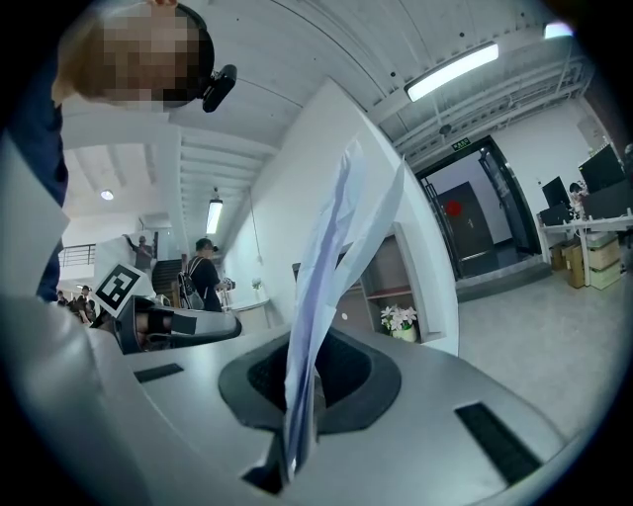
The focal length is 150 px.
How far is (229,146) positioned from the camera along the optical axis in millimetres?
1412

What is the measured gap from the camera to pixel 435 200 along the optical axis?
8.578 ft

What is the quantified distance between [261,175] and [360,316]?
2088 millimetres

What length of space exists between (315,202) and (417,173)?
272.0cm

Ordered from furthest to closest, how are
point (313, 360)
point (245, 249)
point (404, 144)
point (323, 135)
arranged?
point (245, 249) → point (404, 144) → point (323, 135) → point (313, 360)

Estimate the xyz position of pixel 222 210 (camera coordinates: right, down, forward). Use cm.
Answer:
(-184.6, -77.5, 255.2)

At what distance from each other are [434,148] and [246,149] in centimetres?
297.8

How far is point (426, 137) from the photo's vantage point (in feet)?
5.732

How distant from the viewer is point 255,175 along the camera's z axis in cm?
203.9

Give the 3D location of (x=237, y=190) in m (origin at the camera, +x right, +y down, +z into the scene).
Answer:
(-1.324, -0.995, 2.215)

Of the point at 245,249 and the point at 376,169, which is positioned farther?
the point at 245,249

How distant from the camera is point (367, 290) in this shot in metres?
0.779

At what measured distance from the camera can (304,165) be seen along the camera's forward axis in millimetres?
1238

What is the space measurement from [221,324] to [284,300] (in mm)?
1628

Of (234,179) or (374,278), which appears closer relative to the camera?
(374,278)

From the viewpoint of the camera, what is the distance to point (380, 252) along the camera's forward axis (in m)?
0.811

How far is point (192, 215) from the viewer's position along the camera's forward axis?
2381 millimetres
